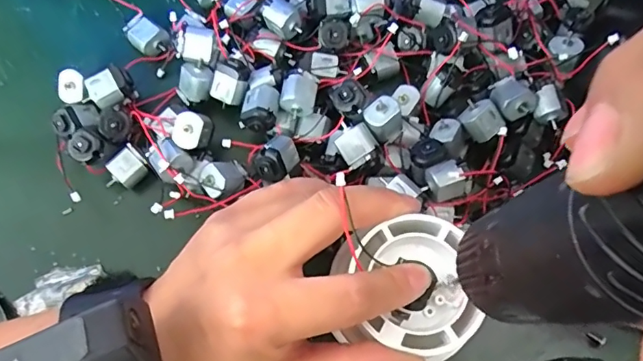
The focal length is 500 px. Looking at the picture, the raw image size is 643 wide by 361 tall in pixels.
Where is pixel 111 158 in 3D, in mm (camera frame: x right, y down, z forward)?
(-118, -12, 278)

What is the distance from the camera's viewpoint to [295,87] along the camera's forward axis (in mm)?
275

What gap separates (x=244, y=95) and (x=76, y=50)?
0.429ft

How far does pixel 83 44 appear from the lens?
327 mm

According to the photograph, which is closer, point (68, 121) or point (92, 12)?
point (68, 121)

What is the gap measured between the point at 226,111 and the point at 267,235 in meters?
0.133

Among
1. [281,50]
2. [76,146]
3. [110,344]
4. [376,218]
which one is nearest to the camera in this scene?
[110,344]

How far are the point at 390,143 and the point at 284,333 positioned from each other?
5.52 inches

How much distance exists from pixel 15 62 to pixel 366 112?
229mm

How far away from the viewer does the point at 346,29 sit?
0.301 metres

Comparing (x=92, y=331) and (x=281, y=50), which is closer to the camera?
(x=92, y=331)

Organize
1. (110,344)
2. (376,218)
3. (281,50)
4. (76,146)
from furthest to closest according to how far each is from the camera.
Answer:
(281,50) > (76,146) > (376,218) > (110,344)

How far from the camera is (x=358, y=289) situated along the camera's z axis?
17.0cm

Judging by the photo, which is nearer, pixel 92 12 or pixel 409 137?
pixel 409 137

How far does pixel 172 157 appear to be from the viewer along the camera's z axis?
0.259 metres

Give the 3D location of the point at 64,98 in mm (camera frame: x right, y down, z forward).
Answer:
(-149, -48, 287)

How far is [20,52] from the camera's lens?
1.045ft

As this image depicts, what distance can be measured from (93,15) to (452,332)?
0.285 metres

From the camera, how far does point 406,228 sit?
0.200 meters

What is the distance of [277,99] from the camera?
0.281 metres

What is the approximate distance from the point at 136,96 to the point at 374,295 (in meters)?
0.206

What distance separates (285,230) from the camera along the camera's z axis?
18.4 cm

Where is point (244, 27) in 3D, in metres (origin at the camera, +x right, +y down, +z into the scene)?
(-0.047, -0.093, 0.305)
